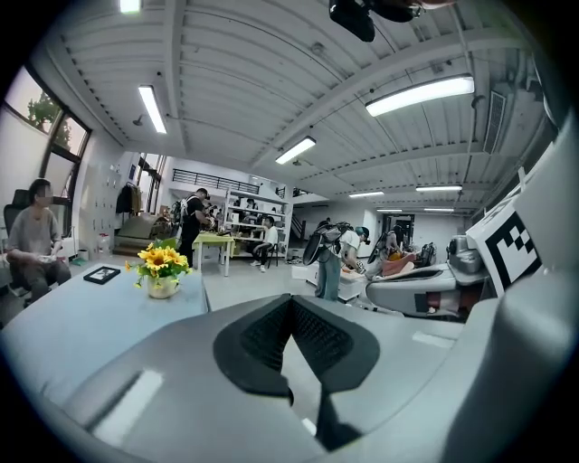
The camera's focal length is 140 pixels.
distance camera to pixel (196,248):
205.2cm
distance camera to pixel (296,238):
555.6cm
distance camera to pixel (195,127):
210.2cm
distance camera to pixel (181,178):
513.1cm
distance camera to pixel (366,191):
425.8cm
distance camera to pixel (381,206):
506.5cm
